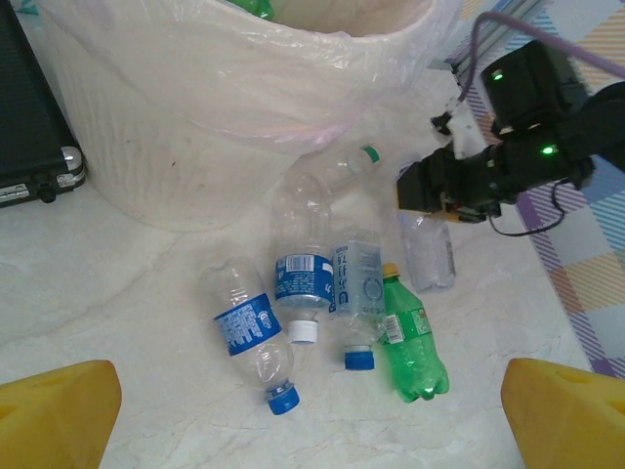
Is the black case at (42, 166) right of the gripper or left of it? left
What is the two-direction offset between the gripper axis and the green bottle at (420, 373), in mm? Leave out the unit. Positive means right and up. +127, -255
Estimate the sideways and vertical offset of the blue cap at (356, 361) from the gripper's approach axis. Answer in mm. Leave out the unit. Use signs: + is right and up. +54, -232
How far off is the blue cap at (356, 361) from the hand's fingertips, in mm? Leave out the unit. 343
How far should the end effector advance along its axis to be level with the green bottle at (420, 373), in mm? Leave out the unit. 249
